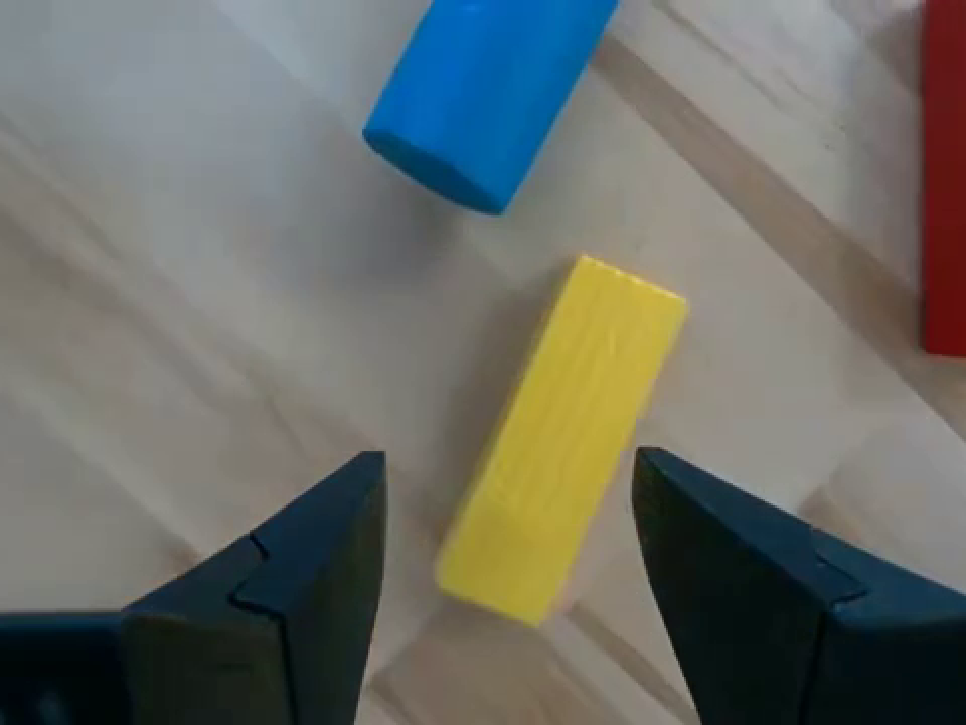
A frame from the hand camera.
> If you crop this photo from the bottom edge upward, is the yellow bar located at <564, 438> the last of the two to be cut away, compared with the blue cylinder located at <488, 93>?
no
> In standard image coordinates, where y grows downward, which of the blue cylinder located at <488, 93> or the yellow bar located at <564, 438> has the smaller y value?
the blue cylinder
